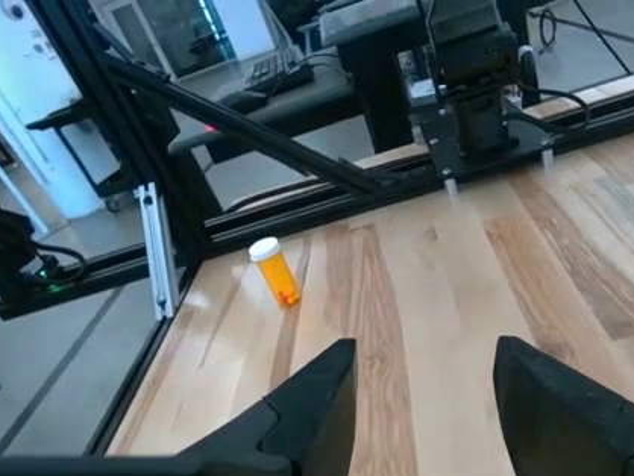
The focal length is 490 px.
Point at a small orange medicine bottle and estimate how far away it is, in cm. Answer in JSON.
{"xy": [264, 250], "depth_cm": 42.2}
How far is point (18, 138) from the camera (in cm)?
357.3
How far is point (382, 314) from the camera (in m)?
0.400
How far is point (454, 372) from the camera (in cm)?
32.4
